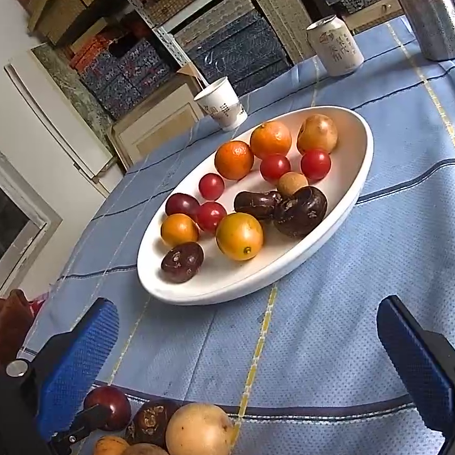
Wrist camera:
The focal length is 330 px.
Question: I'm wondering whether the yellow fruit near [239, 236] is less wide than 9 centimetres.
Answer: Yes.

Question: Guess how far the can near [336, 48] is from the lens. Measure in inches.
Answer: 17 inches.

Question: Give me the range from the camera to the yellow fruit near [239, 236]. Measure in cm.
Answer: 24 centimetres.

